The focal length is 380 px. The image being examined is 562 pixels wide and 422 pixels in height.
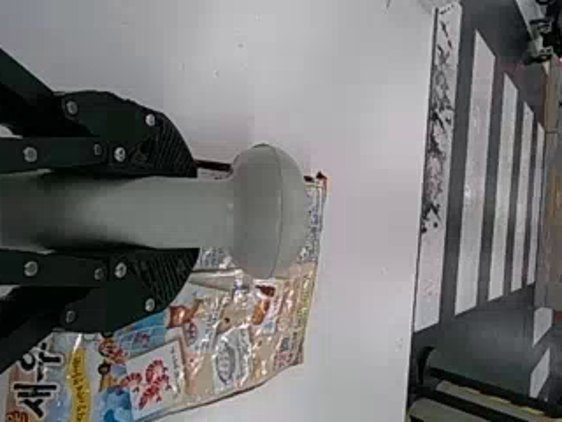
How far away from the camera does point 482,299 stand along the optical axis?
3.35 meters

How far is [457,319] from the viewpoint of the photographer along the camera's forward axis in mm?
2871

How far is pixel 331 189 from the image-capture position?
395mm

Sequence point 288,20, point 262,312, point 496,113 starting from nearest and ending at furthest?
point 262,312, point 288,20, point 496,113

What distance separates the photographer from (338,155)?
401 mm

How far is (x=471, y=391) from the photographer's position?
2514 millimetres

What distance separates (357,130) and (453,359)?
119.52 inches

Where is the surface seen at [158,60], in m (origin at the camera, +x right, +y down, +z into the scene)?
(-0.079, -0.098, 0.255)

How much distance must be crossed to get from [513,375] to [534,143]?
3.02 meters

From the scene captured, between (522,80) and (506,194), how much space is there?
138.2 cm

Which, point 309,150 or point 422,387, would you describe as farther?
point 422,387

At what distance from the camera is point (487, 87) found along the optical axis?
3134mm

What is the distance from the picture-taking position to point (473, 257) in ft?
10.11

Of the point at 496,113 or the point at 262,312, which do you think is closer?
the point at 262,312

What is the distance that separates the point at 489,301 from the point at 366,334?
12.088 feet

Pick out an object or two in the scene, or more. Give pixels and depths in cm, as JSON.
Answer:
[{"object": "beige bag", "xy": [237, 341], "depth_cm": 25.6}]

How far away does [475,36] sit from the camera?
2841mm

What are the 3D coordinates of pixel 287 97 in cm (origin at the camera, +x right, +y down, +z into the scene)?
(0.6, -10.2, 34.4)
